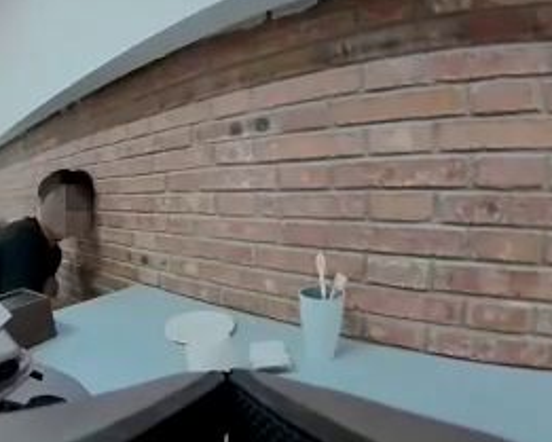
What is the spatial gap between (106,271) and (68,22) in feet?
3.032

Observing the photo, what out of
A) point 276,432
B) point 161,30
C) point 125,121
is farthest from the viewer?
point 125,121

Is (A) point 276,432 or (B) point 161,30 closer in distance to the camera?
(A) point 276,432

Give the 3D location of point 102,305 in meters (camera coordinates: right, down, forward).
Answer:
(-0.480, 0.241, 0.797)

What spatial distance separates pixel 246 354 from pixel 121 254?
0.667 m

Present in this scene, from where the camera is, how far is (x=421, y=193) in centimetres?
53.5

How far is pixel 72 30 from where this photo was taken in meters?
0.834

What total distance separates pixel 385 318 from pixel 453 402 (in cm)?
20.1

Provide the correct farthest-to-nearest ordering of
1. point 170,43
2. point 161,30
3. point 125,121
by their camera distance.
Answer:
point 125,121, point 170,43, point 161,30

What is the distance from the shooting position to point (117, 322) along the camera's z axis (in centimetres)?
70.1

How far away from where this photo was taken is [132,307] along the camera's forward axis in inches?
31.09

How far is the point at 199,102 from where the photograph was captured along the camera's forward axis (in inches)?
30.00

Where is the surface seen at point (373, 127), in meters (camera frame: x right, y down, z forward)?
(0.178, -0.167, 0.562)

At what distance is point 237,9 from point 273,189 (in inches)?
14.97

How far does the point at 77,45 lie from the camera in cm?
82.4

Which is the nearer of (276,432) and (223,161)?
(276,432)

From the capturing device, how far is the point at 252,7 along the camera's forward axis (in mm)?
567

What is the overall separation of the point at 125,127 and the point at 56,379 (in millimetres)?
912

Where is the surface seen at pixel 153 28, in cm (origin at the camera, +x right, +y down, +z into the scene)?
(-27.2, -44.7, 63.3)

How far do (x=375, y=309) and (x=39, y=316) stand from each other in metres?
0.697

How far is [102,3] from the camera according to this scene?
734 mm

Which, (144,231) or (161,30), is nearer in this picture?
(161,30)

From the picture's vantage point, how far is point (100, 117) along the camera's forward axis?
1009 mm
